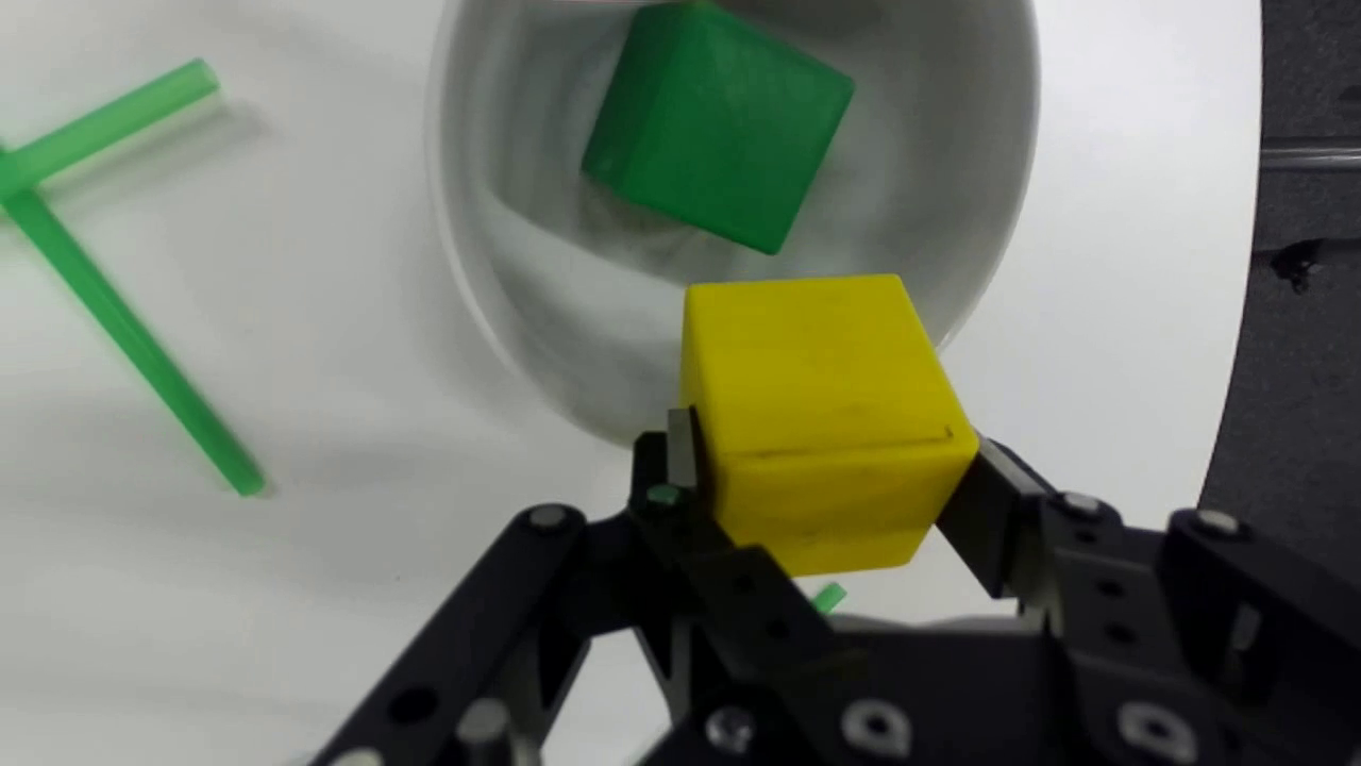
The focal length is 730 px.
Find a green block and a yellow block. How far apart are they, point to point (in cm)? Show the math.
Green block: at (734, 128), depth ≈ 18.4 cm
Yellow block: at (829, 419), depth ≈ 14.3 cm
Difference across the image ≈ 7.3 cm
Depth difference = 18.4 - 14.3 = 4.1 cm
Distance = sqrt(difference across the image^2 + depth difference^2) = sqrt(7.3^2 + 4.1^2) = 8.4 cm
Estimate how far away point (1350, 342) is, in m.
1.707
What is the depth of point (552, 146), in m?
0.223
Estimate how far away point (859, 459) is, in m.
0.137
